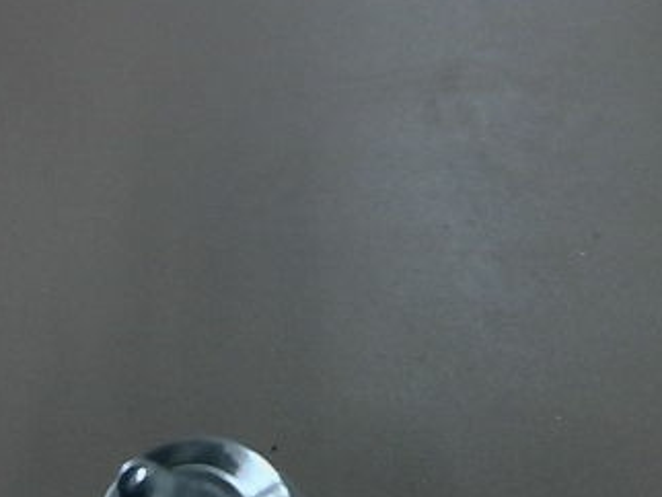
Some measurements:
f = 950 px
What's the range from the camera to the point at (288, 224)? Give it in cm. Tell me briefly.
About 45.0 centimetres from the camera.
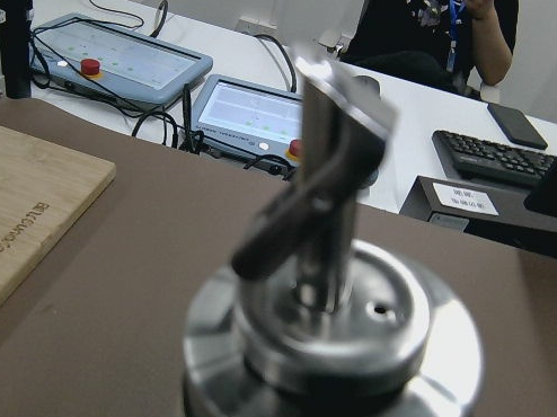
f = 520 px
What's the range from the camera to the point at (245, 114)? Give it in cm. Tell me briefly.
About 82.3 centimetres from the camera.
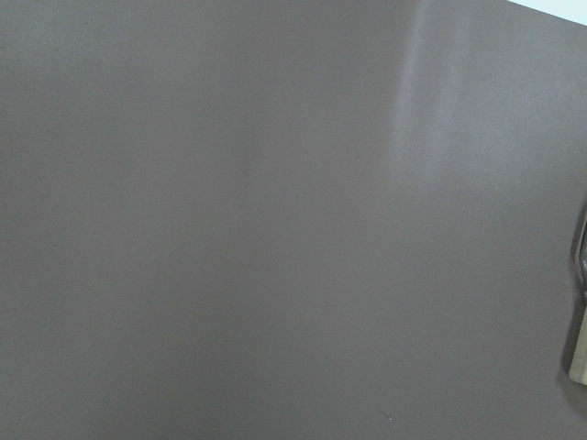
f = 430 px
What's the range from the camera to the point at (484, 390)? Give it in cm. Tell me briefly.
About 33.2 centimetres from the camera.
